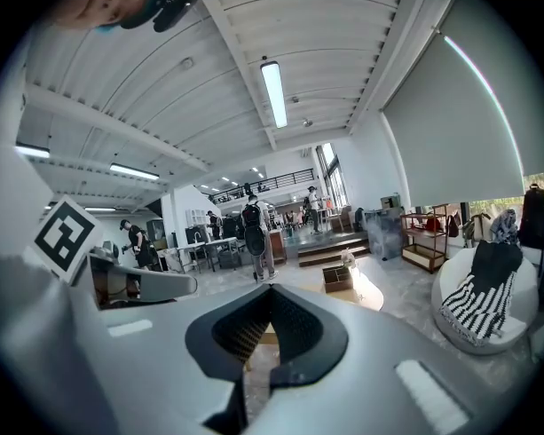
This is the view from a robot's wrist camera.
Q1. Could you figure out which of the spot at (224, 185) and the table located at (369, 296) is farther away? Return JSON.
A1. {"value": "spot at (224, 185)"}

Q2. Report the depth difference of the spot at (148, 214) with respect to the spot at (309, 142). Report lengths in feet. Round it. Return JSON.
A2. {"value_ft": 4}

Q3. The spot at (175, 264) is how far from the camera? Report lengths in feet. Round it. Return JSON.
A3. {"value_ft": 11}

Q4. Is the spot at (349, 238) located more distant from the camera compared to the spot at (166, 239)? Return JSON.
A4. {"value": false}

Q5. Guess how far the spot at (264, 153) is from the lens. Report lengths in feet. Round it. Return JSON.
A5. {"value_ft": 10}

